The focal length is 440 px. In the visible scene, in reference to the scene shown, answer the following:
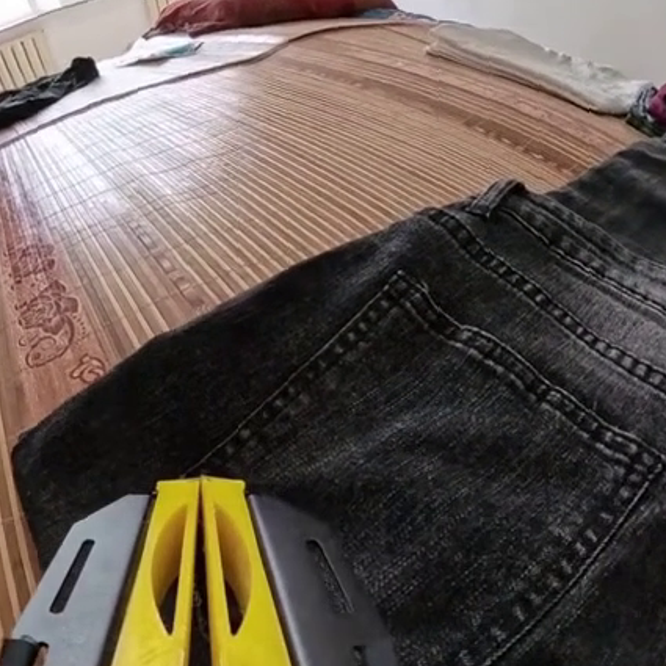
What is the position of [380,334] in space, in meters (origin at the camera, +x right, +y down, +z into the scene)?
(0.029, 0.000, 0.287)

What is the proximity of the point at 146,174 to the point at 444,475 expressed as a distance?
2.013 ft

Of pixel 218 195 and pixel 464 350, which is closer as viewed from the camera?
pixel 464 350

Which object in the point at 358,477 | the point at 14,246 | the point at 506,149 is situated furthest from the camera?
the point at 506,149

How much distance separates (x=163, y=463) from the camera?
221 mm

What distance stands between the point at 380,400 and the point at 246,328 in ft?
0.308

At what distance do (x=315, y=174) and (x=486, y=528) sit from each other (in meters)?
0.503

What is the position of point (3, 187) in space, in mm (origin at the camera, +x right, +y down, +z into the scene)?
(-588, -333, 701)

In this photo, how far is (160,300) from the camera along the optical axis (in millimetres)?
402

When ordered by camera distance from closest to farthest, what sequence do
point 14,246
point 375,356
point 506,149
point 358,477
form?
point 358,477 → point 375,356 → point 14,246 → point 506,149

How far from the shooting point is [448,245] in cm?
33.7

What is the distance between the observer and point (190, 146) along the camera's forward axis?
704mm

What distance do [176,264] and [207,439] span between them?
26.6 cm

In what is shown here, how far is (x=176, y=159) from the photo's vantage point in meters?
0.668

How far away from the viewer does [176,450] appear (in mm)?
227

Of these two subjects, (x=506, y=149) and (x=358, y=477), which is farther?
(x=506, y=149)

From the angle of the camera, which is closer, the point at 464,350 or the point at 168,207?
the point at 464,350

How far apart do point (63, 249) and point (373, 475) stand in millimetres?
479

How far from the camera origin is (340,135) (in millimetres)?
707

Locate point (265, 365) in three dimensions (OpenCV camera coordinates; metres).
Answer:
(-0.040, 0.019, 0.267)

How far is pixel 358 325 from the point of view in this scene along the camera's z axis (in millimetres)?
290

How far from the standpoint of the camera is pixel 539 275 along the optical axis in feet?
1.103

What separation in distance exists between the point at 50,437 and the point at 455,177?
573 millimetres
